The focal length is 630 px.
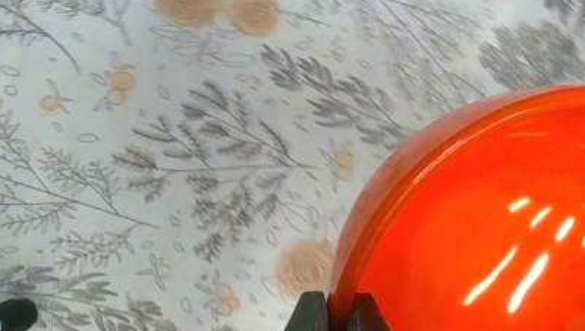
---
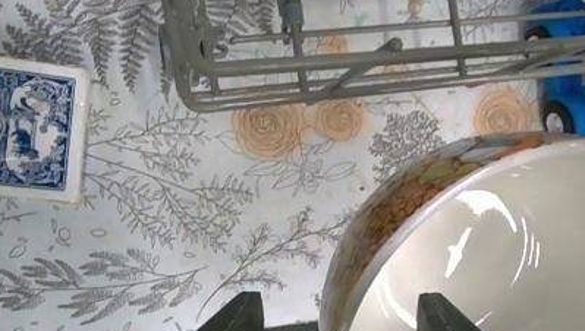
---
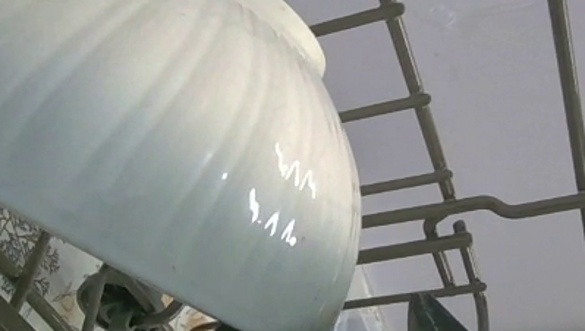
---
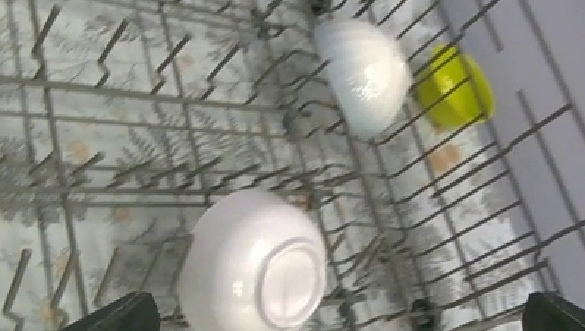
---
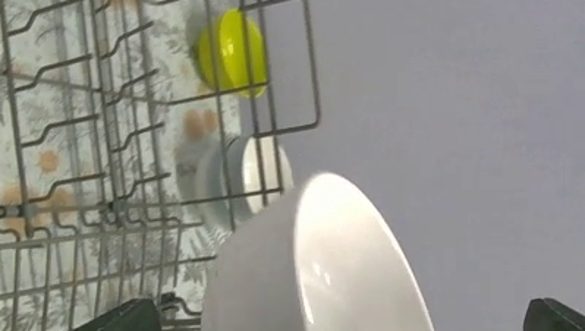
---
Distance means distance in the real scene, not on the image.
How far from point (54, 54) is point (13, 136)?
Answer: Approx. 97 mm
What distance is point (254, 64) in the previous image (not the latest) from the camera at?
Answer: Approx. 663 mm
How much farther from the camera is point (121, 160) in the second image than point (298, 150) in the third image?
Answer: 221 mm
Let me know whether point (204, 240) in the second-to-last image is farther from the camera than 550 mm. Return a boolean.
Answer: False
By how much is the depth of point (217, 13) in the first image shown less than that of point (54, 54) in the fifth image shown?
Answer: 221 mm
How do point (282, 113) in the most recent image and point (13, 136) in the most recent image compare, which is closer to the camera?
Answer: Point (13, 136) in the most recent image
